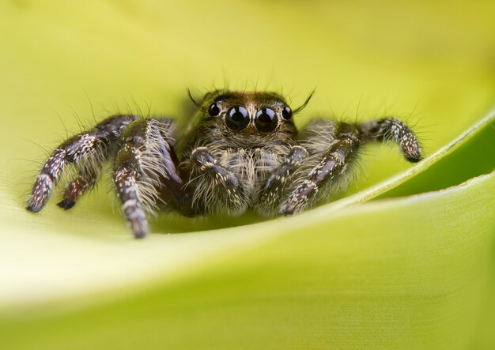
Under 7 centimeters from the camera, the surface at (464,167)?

yes

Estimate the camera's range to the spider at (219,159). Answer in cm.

3.9 centimeters

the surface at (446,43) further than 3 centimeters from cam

yes

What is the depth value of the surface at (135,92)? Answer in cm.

4.2 centimeters

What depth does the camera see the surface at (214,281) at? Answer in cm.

2.6 centimeters

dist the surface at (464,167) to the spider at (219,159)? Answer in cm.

1.2 centimeters

